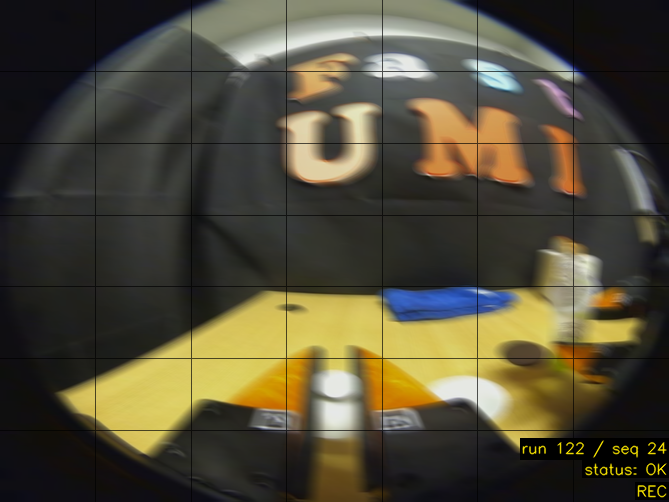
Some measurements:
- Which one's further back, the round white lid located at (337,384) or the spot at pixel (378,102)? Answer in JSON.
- {"result": "spot at pixel (378,102)"}
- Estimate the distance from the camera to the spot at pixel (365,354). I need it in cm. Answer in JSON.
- {"result_cm": 13.2}
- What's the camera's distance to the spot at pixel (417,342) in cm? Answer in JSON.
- {"result_cm": 39.6}
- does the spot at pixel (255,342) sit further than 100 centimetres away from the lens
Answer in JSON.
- {"result": false}
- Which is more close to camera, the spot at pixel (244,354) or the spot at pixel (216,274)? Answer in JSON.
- {"result": "spot at pixel (244,354)"}
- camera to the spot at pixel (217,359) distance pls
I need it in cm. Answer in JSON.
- {"result_cm": 30.3}
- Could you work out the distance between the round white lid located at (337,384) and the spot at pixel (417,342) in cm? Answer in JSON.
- {"result_cm": 36.3}
